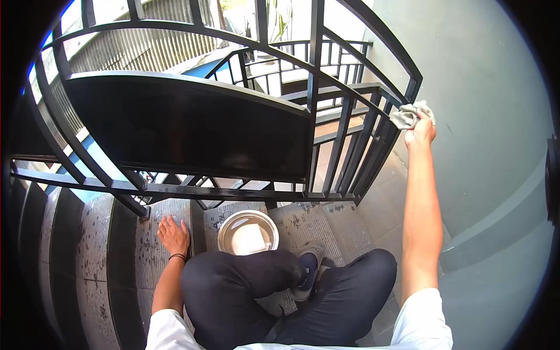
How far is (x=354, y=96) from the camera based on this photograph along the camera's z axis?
1.474 ft

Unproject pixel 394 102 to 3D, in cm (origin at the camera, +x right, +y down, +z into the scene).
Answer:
(46.0, -32.4, 59.8)

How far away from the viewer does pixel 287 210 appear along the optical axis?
3.204ft

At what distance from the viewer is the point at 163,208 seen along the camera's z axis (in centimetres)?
61.9

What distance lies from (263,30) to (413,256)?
523 mm

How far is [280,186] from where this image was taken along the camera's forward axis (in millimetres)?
1397

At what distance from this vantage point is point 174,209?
61.5cm

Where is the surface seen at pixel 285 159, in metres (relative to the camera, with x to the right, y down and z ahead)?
(0.002, -0.072, 0.615)

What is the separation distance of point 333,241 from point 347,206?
37.4 cm

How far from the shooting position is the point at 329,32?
0.921 ft

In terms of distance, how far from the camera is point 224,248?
631 millimetres

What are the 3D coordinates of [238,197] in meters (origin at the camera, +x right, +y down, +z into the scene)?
(-0.210, 0.079, 0.795)

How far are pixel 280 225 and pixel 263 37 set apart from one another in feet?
2.769

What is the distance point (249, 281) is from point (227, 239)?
37.7 centimetres

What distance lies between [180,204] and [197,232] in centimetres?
13.0

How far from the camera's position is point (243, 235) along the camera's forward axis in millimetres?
690

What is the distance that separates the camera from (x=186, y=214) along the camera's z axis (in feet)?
1.986
